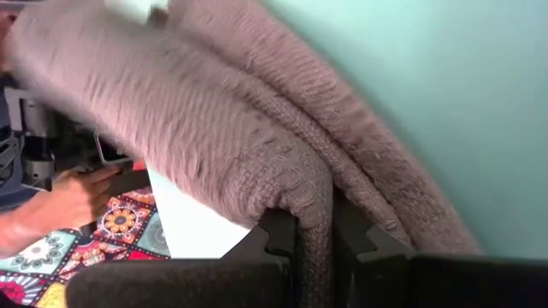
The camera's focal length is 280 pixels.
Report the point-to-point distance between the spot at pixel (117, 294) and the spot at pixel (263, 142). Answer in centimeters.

6.7 centimetres.

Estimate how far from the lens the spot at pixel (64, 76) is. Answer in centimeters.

11.9 centimetres.

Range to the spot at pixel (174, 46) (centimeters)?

11.2 centimetres.

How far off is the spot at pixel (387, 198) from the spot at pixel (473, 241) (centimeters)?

2.7 centimetres.

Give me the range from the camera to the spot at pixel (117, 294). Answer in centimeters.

3.5 centimetres.

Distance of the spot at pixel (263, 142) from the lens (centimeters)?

9.6 centimetres.

